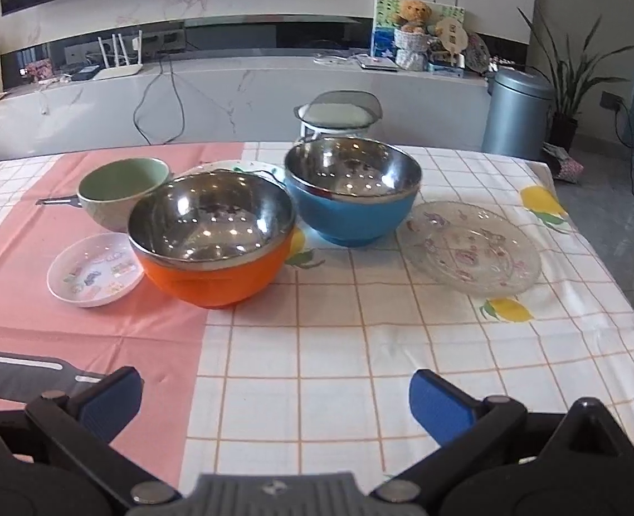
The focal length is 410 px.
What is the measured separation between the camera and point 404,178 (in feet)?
1.23

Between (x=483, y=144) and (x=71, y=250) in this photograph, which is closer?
(x=71, y=250)

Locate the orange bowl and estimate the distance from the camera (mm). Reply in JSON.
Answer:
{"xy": [211, 245], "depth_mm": 315}

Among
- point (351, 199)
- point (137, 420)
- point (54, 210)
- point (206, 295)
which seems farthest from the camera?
point (54, 210)

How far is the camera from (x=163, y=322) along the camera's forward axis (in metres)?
0.29

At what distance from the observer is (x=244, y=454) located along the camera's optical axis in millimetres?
217

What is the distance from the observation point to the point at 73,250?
0.34 metres

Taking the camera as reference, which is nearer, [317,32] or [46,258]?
[46,258]

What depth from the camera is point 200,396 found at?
0.25 meters

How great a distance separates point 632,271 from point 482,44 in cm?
107.5

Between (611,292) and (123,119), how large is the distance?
63.55 inches

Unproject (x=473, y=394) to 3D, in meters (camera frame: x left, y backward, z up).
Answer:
(-0.107, -0.257, -0.090)

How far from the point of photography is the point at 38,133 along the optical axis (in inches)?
56.31

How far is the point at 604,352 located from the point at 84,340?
416 mm

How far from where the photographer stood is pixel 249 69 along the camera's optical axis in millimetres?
1370

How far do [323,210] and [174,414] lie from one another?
0.19m

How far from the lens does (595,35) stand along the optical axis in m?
1.41

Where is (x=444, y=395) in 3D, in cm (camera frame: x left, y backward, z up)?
(-3.6, -10.7, -3.7)
